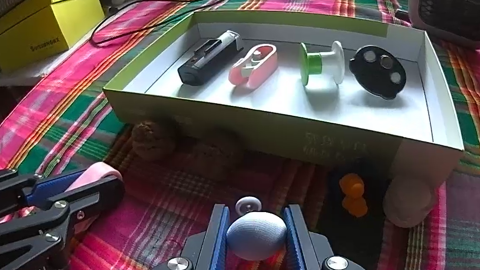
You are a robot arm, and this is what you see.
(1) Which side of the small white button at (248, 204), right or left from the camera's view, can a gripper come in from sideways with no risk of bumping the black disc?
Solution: Left.
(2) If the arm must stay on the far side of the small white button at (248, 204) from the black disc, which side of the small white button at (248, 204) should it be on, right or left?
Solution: Left.
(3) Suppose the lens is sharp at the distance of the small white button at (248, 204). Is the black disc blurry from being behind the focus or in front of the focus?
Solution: Behind the focus.
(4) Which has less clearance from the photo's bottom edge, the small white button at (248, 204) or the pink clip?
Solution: The small white button.
